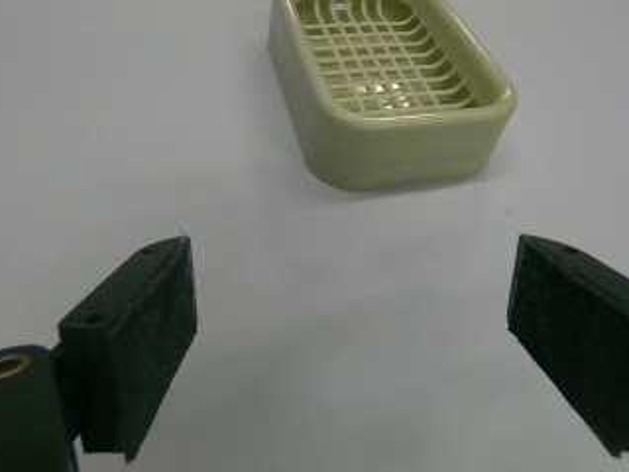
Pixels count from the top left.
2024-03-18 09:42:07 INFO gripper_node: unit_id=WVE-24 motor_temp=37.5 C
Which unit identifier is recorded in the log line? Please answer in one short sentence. The recorded unit identifier is WVE-24.
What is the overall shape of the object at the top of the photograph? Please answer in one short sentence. The object is roughly rectangular with rounded corners.
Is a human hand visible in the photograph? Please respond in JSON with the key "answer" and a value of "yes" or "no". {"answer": "no"}
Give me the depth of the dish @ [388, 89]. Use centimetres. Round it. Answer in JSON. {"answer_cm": 19}
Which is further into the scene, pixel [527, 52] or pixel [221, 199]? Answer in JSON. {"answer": "pixel [527, 52]"}
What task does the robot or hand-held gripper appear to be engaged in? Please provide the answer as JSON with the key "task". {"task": "approaching an object on a pale surface with the gripper open, possibly to pick it up"}
